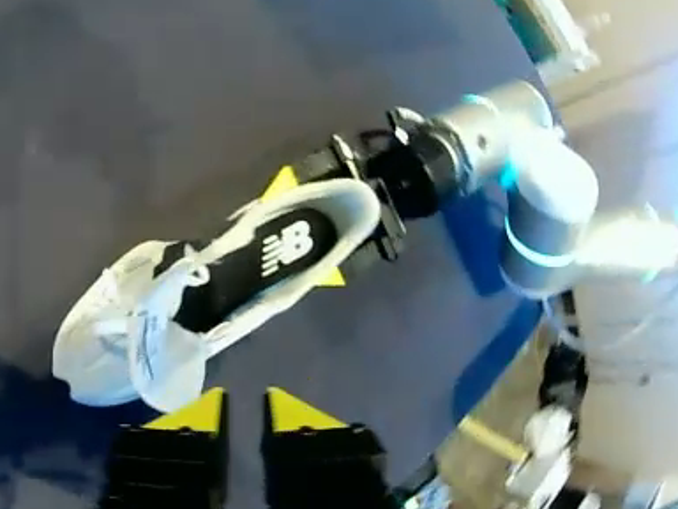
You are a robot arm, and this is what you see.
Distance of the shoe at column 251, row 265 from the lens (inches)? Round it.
Roughly 12in.
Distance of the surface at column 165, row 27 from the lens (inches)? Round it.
Roughly 13in.
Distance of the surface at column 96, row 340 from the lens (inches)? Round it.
Roughly 9in.
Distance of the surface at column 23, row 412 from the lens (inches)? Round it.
Roughly 9in.
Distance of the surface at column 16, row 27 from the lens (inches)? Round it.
Roughly 9in.
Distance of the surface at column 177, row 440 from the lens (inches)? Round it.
Roughly 3in.
